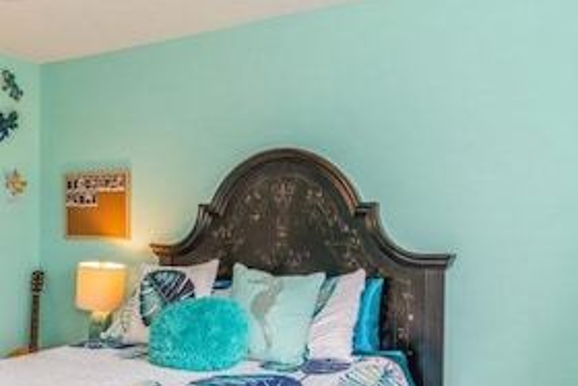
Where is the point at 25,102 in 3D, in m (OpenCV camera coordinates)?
(-1.76, -0.59, 4.03)

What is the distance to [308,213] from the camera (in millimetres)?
2943

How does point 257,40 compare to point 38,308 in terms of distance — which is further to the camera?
point 38,308

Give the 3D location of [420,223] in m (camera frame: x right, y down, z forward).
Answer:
(0.59, 0.15, 2.78)

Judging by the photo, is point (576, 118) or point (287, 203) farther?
point (287, 203)

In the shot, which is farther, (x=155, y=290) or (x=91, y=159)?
(x=91, y=159)

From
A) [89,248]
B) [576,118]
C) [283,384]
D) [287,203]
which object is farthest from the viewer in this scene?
[89,248]

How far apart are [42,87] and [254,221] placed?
2015mm

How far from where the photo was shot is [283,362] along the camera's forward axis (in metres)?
2.40

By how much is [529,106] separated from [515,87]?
10 cm

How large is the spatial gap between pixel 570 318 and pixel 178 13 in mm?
2335

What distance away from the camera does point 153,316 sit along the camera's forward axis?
276 cm

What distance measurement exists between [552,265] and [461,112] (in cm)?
75

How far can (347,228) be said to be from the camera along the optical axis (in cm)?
285

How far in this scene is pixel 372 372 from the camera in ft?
7.52

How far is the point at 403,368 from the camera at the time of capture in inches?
99.9

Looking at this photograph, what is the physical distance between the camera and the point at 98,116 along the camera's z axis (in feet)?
12.6

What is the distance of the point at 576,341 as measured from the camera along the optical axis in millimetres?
2430

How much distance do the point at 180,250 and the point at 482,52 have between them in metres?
1.79

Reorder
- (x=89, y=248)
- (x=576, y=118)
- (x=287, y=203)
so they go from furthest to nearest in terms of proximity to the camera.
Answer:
(x=89, y=248) → (x=287, y=203) → (x=576, y=118)

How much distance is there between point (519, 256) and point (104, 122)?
256 centimetres

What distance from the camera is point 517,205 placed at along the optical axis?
258 cm

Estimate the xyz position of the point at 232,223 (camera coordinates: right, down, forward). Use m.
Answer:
(-0.30, 0.17, 3.15)
